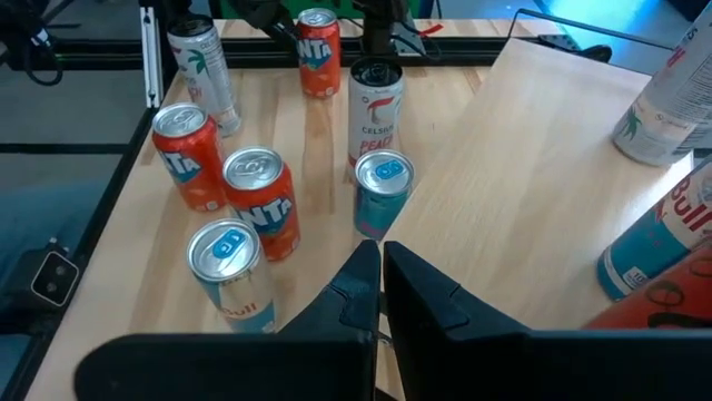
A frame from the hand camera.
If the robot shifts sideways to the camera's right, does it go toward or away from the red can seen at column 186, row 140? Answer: Away from.
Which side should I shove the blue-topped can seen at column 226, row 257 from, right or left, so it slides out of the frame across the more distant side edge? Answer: Left.
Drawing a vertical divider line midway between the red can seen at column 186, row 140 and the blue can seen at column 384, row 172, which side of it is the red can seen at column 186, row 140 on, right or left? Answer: Left.
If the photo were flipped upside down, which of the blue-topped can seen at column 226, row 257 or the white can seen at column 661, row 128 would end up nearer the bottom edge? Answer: The white can.
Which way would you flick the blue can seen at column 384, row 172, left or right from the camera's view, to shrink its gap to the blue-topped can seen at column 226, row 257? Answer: Left.
